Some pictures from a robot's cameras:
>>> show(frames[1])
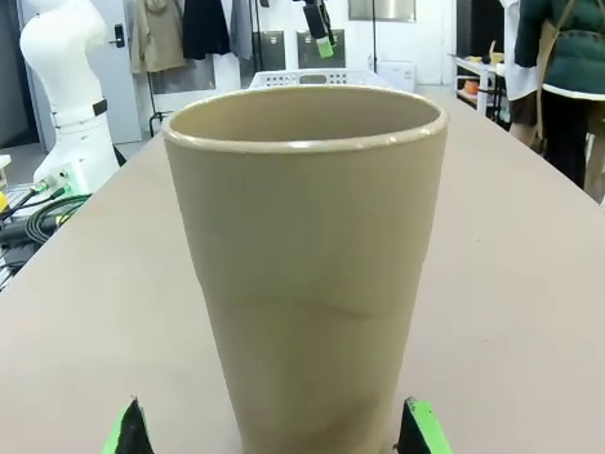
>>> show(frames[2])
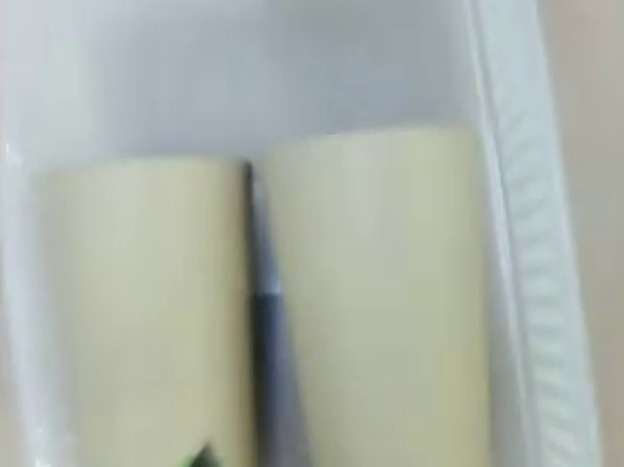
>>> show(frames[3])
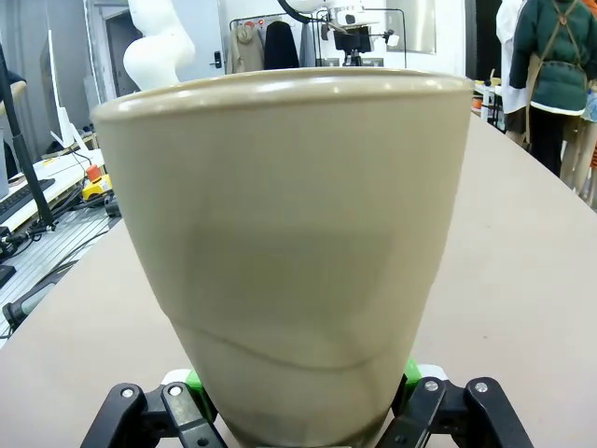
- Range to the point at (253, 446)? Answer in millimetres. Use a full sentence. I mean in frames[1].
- The range from the camera to the point at (253, 446) is 176 mm.
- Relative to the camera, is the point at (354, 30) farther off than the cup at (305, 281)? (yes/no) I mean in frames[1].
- Yes.
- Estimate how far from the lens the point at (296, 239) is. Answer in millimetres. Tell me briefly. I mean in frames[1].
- The depth at the point at (296, 239) is 116 mm.
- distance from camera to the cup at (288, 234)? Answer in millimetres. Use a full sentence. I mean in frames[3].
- The estimated depth of the cup at (288, 234) from the camera is 54 mm.
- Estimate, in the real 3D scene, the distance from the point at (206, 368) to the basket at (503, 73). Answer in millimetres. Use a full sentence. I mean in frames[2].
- The vector from the point at (206, 368) to the basket at (503, 73) has a length of 191 mm.
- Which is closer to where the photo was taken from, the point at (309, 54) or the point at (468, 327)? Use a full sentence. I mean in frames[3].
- Of the two, the point at (309, 54) and the point at (468, 327), the one nearest the camera is the point at (468, 327).
